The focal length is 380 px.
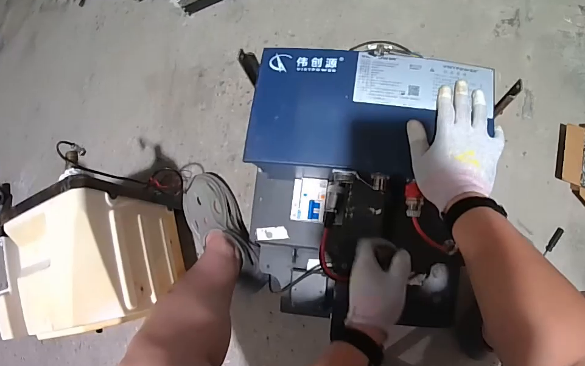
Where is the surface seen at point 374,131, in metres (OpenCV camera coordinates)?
(0.111, -0.072, 0.503)

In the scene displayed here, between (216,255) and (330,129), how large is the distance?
0.350 metres

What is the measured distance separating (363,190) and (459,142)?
17.6cm

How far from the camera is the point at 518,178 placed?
30.49 inches

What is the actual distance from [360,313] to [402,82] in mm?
321

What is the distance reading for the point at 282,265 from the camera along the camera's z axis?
2.361 feet

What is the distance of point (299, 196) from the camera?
0.639 m

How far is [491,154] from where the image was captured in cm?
43.8

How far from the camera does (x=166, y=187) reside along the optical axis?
2.653 feet

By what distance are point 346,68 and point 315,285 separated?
15.69 inches

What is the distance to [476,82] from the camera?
18.71 inches

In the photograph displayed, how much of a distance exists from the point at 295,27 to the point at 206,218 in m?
0.542

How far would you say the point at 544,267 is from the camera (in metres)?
0.270

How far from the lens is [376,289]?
17.98 inches

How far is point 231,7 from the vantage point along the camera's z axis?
0.994 meters

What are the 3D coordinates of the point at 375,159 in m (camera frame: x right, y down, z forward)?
(0.113, -0.033, 0.505)

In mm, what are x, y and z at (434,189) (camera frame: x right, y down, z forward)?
(174, 7, 436)
